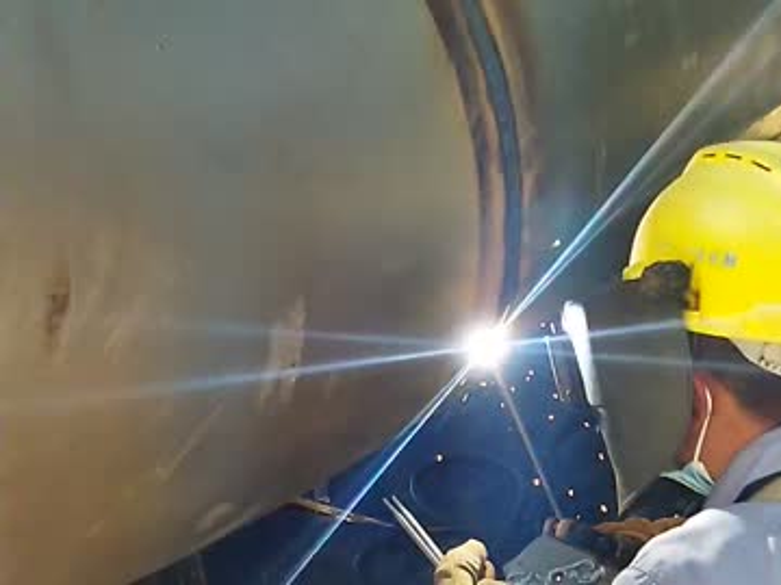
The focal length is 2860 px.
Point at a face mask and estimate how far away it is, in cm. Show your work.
Pixel: (695, 464)
Opposite edges: (693, 490), (708, 388)
Size in the image = √((708 - 693)² + (490 - 388)²) = 103 px
Real size ≈ 10.4 cm
Distance = focal length × real size / size in the image = 2860 × 10.4 / 103 = 288.8 cm
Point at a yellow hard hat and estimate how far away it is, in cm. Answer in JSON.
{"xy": [773, 248], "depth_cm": 271.0}
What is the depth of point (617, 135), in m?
2.929
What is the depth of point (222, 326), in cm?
241.5
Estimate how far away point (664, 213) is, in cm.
276.3
